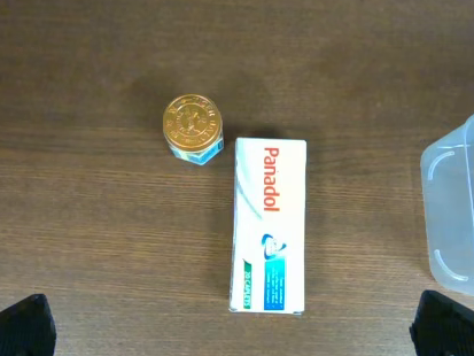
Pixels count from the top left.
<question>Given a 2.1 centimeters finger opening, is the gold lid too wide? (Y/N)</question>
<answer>Y</answer>
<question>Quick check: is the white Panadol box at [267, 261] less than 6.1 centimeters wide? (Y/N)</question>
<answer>Y</answer>
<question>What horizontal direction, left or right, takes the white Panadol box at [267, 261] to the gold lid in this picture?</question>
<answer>left</answer>
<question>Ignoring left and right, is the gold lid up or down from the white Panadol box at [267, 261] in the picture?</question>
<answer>up</answer>
